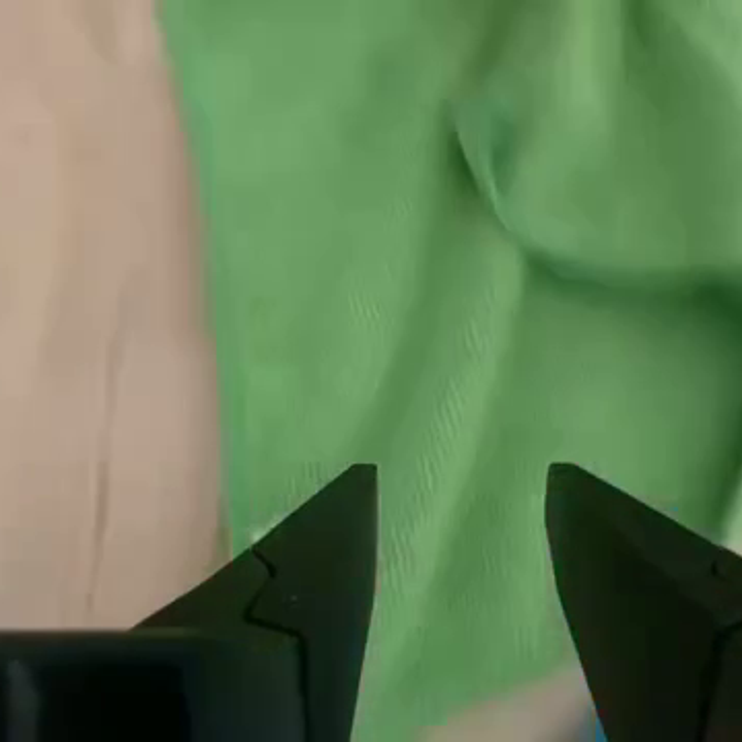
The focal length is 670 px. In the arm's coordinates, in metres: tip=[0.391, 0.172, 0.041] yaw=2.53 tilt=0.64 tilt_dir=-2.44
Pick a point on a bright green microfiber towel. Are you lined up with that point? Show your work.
Bright green microfiber towel: at (559, 264)
Going straight down, the gripper lands at: (410, 507)
Error right in the image ≈ 0.040 m
Error up in the image ≈ 0.065 m
Image right, in the arm's axes = (cos(yaw), sin(yaw)) = (cos(2.53), sin(2.53)) = (-0.819, 0.574)
Image up, in the arm's axes = (-sin(yaw), cos(yaw)) = (-0.574, -0.819)
Move = error right × image right + error up × image up = 0.040 × (-0.819, 0.574) + 0.065 × (-0.574, -0.819) = (-0.070, -0.030) m
Goal = tip + move = (0.391, 0.172) + (-0.070, -0.030) = (0.321, 0.142) m
Length of the move = √((-0.070)² + (-0.030)²) = 0.076 m
Lined up (within 0.02 m)? 0.076 ≥ 0.02, so no
